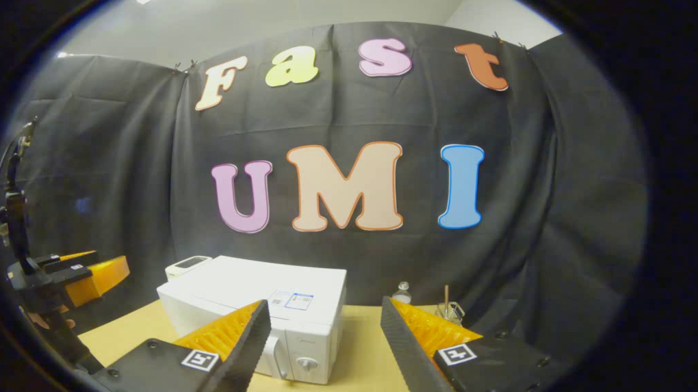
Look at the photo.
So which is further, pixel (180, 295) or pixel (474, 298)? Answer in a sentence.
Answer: Between pixel (474, 298) and pixel (180, 295), the one that lies farther from the camera is pixel (474, 298).
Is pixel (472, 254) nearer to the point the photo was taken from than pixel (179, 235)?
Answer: Yes.
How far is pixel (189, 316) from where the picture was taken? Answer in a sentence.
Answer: The camera sees pixel (189, 316) at a depth of 31.8 centimeters.
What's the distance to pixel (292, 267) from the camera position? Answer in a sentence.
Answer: The distance from the camera to pixel (292, 267) is 55.9 centimeters.
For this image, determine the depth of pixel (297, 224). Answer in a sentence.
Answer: By my estimate, pixel (297, 224) is 71.8 centimeters from the camera.
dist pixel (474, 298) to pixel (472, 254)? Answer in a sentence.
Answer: The real-world distance between pixel (474, 298) and pixel (472, 254) is approximately 22.0 centimeters.
